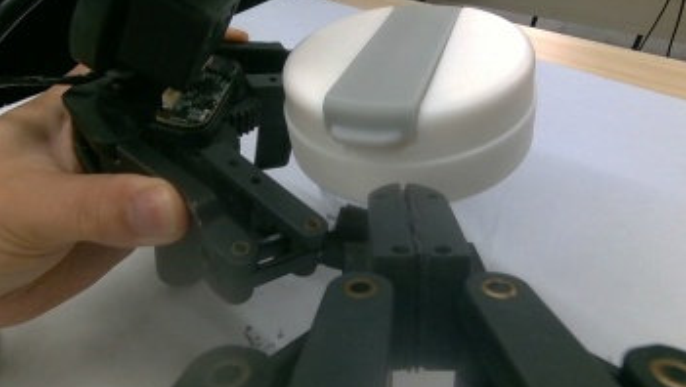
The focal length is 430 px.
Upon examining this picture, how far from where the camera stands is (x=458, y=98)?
10.9 centimetres

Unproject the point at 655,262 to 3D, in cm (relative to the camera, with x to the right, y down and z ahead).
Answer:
(14.8, 3.3, 19.2)

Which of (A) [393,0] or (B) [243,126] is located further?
(A) [393,0]

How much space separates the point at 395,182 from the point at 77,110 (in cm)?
10.2

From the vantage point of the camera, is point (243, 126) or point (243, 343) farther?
point (243, 343)

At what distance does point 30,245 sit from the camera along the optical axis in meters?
0.130

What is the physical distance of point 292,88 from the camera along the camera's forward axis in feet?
0.416

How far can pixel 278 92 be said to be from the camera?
0.174 metres

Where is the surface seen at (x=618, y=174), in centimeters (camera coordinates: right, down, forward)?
(15.9, -1.1, 23.6)

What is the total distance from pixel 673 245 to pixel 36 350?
311 mm

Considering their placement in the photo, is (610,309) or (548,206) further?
(548,206)

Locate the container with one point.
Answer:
[411, 96]

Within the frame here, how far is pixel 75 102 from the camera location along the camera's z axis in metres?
0.137

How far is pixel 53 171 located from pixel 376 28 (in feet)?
0.374

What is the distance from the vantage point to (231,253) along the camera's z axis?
11.2 centimetres

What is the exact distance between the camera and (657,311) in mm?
175

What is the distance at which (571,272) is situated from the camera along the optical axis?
0.641 feet

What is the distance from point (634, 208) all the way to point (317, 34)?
0.188 meters
